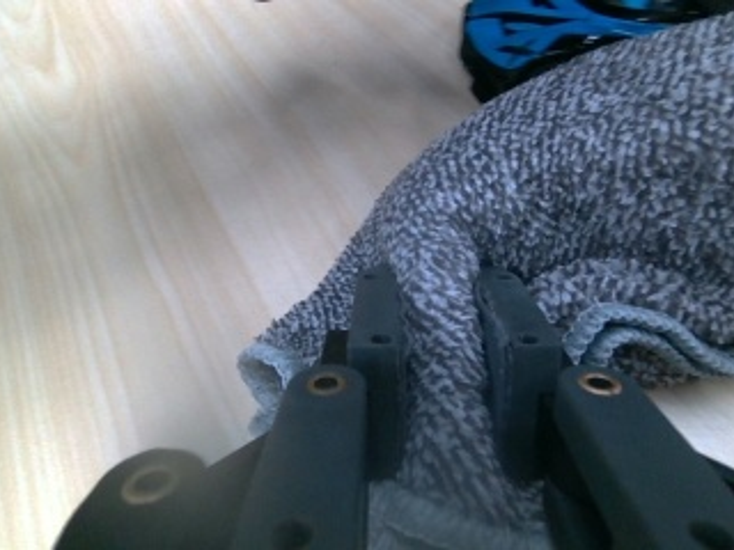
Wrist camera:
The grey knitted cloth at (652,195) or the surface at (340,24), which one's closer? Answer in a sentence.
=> Between the surface at (340,24) and the grey knitted cloth at (652,195), the one that comes first in depth is the grey knitted cloth at (652,195).
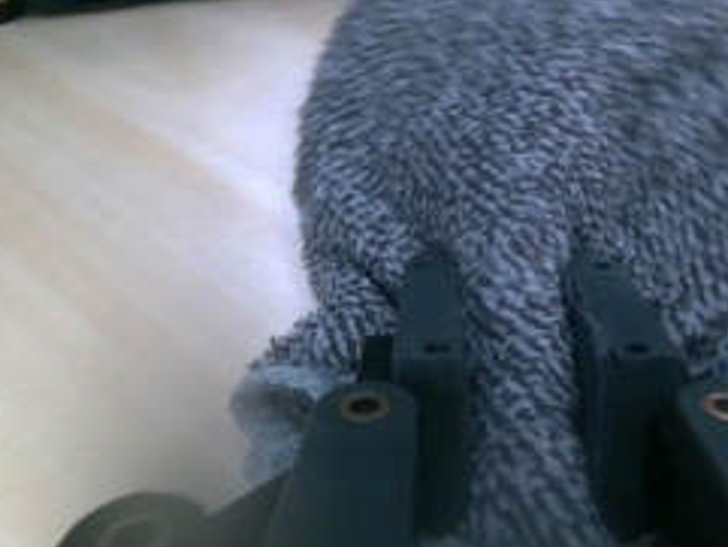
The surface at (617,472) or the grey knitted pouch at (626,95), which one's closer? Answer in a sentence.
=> Between the grey knitted pouch at (626,95) and the surface at (617,472), the one that comes first in depth is the surface at (617,472).
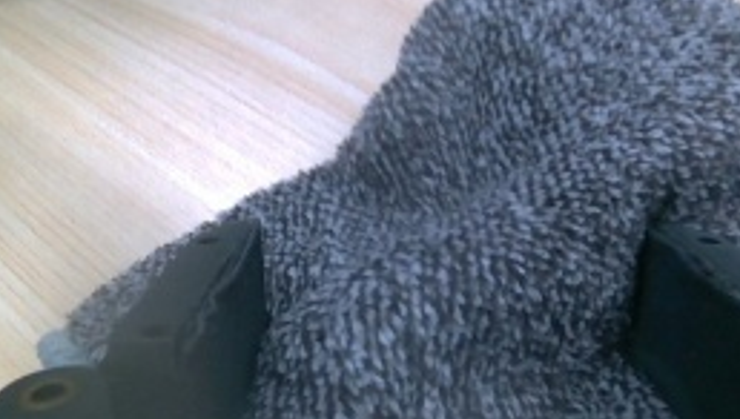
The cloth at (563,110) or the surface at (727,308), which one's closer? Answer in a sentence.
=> Between the surface at (727,308) and the cloth at (563,110), the one that comes first in depth is the surface at (727,308).
